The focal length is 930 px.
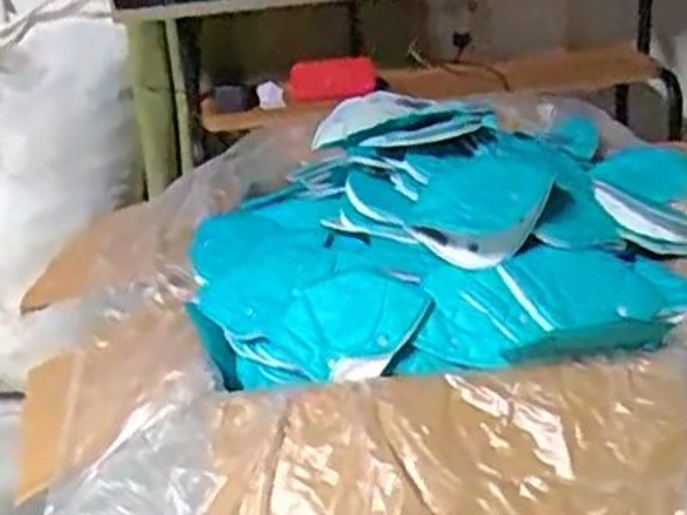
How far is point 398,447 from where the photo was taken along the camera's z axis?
2.312 ft

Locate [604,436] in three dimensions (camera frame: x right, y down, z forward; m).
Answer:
(0.199, 0.136, 0.709)

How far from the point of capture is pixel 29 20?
1.58 m

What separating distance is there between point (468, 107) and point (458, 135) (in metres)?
0.04

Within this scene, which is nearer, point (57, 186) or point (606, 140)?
point (606, 140)

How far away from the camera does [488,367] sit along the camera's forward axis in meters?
0.76

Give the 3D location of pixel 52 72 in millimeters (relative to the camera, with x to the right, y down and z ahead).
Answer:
(-482, -308, 1554)

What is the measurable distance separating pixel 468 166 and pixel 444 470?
0.934 ft

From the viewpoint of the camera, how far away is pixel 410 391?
0.76 meters

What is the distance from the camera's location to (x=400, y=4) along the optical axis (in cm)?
158.5

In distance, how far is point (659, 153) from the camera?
1.02m

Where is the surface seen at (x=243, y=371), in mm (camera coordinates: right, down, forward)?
(-88, 101, 834)

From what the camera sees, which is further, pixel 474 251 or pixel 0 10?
pixel 0 10

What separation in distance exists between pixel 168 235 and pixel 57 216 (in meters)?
0.58

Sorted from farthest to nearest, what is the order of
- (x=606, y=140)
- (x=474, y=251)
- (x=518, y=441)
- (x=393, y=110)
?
(x=606, y=140) > (x=393, y=110) > (x=474, y=251) > (x=518, y=441)

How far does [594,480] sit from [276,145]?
25.27 inches

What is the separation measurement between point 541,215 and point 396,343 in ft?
0.57

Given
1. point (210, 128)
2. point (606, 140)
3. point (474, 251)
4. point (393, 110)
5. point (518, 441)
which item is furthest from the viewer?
point (210, 128)

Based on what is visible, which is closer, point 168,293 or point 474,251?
point 474,251

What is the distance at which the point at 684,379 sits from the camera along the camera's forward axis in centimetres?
73.9

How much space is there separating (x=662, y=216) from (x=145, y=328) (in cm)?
49.7

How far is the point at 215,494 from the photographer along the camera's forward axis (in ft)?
2.31

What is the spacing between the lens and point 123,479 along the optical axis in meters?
0.73
